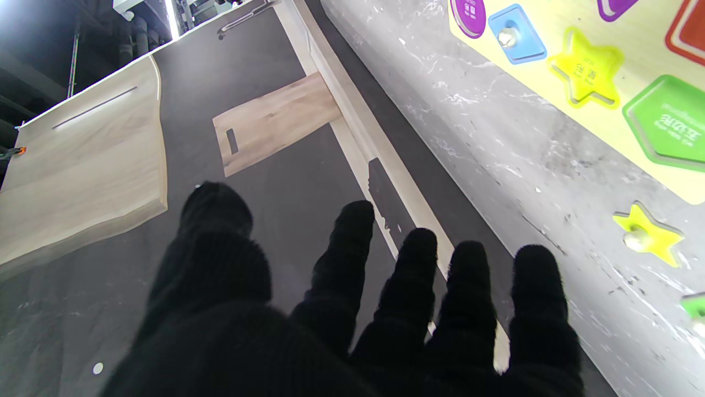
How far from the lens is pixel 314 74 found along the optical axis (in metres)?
0.768

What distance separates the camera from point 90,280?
2.030 ft

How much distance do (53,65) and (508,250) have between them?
365.6 centimetres

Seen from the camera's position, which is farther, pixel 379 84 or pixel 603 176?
pixel 379 84

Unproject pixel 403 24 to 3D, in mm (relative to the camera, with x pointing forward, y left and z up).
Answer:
(346, -56, 196)

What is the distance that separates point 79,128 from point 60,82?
2581mm

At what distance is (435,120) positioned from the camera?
0.398 meters

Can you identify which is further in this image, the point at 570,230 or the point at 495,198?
the point at 495,198

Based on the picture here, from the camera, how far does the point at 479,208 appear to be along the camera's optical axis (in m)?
0.411

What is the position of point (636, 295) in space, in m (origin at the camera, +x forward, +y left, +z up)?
(0.217, -0.206, -0.074)

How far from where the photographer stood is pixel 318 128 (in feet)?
2.268

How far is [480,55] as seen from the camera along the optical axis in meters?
0.244

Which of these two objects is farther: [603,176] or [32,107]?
[32,107]

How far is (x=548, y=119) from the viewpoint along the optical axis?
21.1cm

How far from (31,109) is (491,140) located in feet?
12.071

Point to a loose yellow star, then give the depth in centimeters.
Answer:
(647, 234), 18.3 centimeters

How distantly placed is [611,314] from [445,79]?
0.874 feet

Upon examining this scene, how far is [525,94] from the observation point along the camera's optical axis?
0.720 feet
